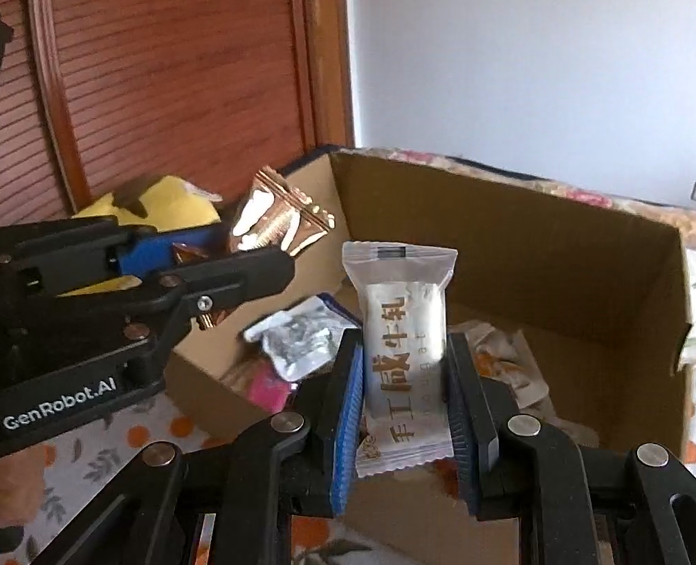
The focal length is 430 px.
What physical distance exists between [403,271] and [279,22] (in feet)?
3.545

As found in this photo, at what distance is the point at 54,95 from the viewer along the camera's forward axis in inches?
22.55

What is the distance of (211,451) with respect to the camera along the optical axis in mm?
82

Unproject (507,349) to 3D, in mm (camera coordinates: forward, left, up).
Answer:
(295, -115, -51)

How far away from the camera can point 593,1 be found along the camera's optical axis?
1214 millimetres

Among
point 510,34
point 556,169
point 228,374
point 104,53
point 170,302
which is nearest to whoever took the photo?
point 170,302

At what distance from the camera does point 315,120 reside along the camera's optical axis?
46.62 inches

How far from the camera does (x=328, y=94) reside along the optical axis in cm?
193.9

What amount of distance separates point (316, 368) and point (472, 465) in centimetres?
23.7

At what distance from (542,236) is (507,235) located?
29 millimetres

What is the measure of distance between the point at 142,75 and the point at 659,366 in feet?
3.000

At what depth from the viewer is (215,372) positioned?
31.1cm

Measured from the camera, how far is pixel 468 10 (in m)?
1.558

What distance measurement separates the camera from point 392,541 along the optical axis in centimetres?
20.2

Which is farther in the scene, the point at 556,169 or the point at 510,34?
the point at 556,169

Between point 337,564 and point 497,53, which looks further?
point 497,53

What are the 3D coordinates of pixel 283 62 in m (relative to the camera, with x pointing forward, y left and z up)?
(1.015, 0.186, 0.574)

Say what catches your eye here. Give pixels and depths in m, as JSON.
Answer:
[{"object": "silver pouch", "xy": [300, 341], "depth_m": 0.307}, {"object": "pink wrapper", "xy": [269, 390], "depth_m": 0.287}, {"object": "white packet", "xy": [404, 341], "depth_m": 0.111}]
